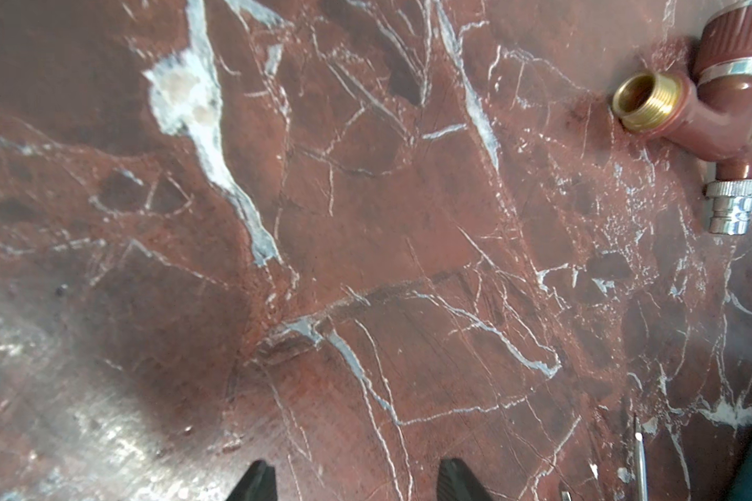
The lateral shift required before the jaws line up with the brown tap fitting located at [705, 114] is 17 cm to the right.
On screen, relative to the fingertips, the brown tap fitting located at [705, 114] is higher.
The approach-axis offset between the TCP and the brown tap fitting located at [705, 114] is 12 cm.
